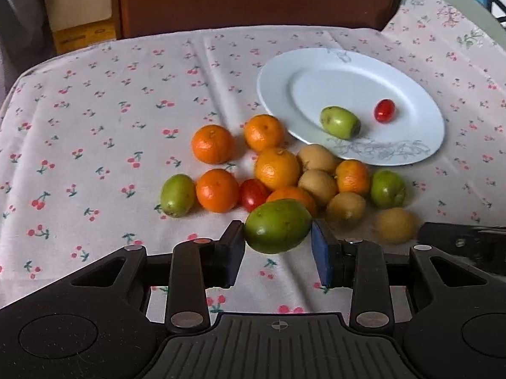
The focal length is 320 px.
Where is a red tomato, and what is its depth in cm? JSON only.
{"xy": [254, 193], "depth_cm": 21.1}
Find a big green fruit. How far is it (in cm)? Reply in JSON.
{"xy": [278, 225], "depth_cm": 14.3}
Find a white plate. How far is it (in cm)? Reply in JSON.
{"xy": [280, 87], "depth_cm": 31.7}
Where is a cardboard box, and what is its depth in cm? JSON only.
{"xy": [76, 15], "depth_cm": 41.6}
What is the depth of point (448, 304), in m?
0.06
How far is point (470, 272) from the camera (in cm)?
7.4
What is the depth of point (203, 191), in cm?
20.1
